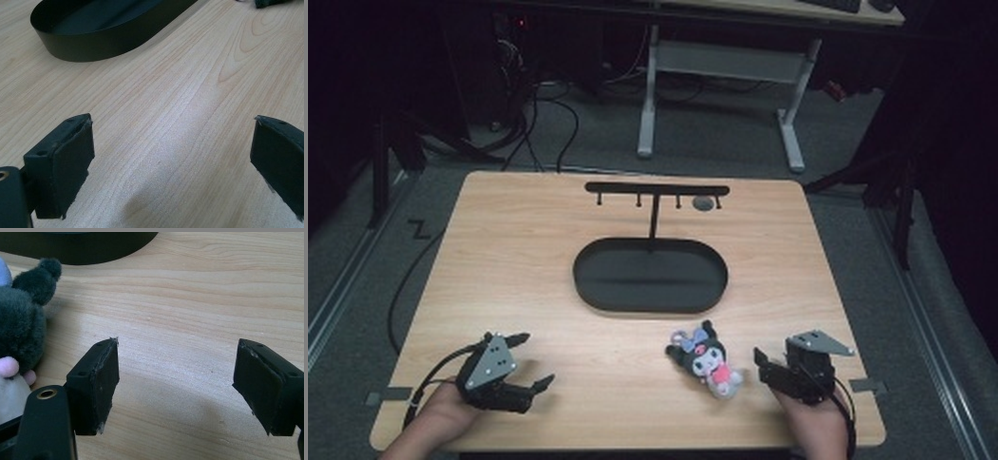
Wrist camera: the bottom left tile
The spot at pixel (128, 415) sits 122 mm from the camera.
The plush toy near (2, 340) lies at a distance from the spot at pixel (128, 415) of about 76 mm.
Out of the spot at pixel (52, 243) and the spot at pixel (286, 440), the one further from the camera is the spot at pixel (52, 243).
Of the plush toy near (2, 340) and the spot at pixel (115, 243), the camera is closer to the plush toy near (2, 340).
